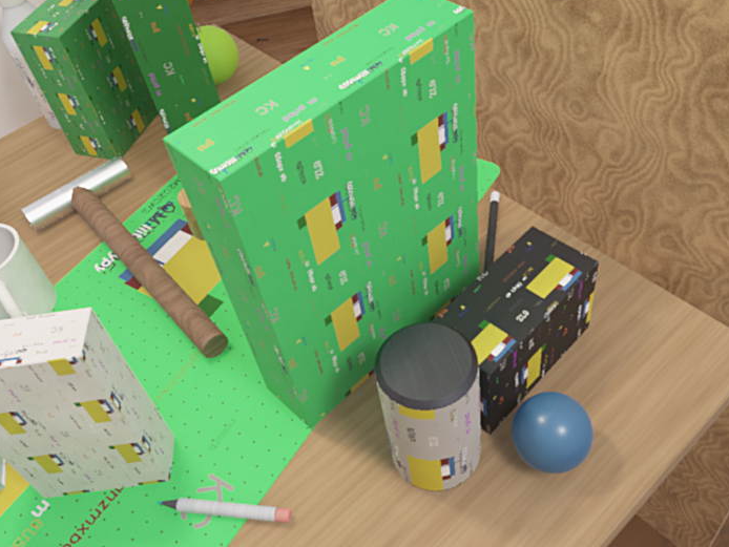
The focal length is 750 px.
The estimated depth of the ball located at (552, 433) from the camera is 50.6 cm.
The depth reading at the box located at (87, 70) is 76.9 cm.
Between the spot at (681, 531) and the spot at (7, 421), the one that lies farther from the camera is the spot at (681, 531).
